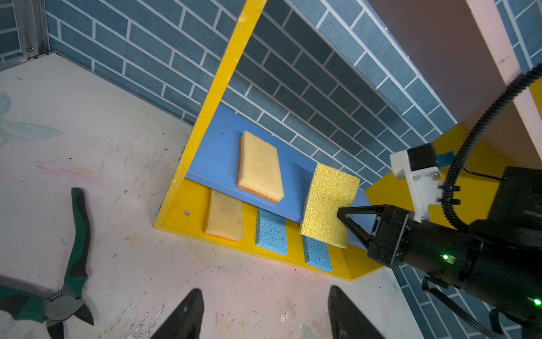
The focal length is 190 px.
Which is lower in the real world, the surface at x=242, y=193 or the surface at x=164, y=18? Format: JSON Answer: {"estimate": "surface at x=242, y=193"}
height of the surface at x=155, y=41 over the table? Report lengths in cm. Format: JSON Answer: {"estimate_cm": 12.3}
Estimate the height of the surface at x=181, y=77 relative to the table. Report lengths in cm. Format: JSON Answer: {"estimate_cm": 8.5}
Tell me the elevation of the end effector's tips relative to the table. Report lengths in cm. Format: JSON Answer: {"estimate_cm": 23.8}
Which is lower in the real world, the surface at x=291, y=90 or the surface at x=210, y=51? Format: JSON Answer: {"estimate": "surface at x=210, y=51"}
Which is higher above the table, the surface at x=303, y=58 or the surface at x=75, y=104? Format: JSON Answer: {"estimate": "surface at x=303, y=58"}
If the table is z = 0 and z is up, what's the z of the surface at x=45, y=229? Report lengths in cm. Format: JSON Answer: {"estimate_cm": 0.0}
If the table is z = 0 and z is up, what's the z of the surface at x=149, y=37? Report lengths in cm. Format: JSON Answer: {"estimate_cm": 12.4}
